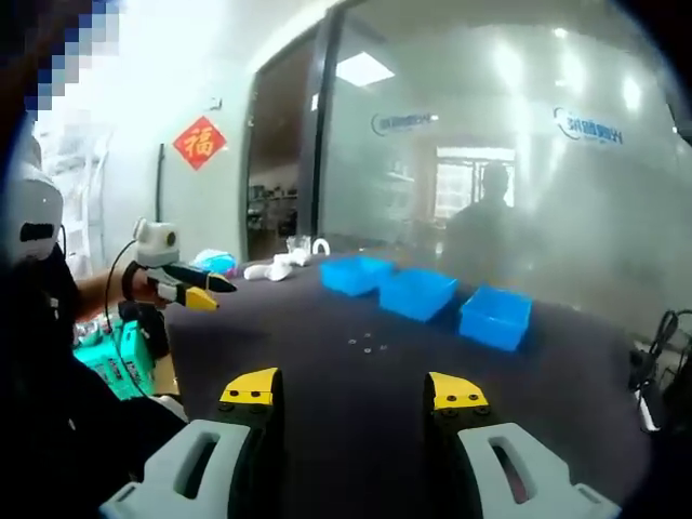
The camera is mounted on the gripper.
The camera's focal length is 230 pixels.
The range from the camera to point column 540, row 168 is 42.7 cm.
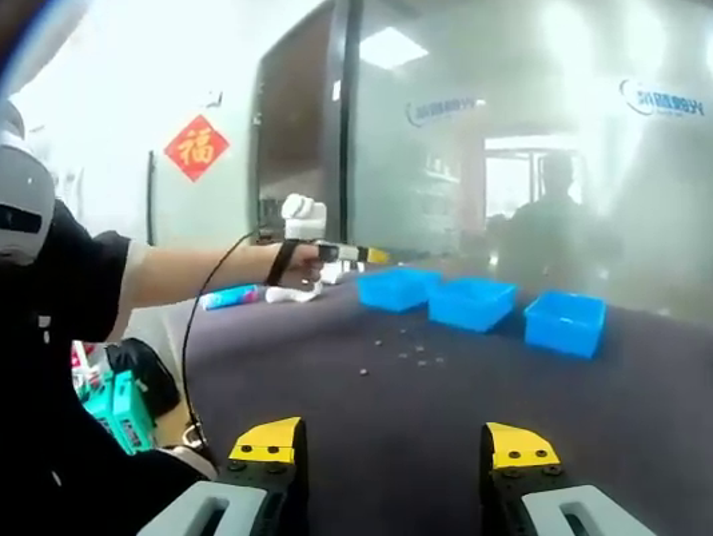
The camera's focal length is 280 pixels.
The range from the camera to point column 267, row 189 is 168.5 cm.
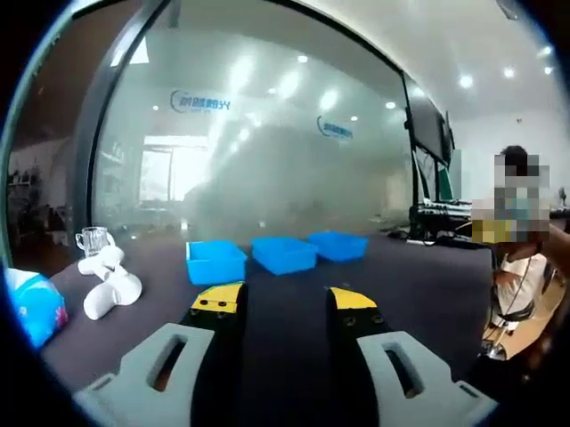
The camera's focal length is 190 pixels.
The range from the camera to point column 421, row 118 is 66.0 cm.
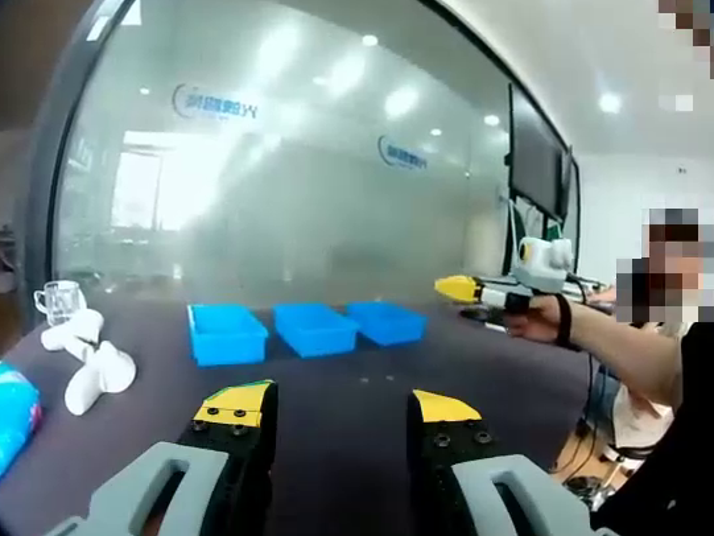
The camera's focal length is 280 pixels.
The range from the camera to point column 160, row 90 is 46.2 cm.
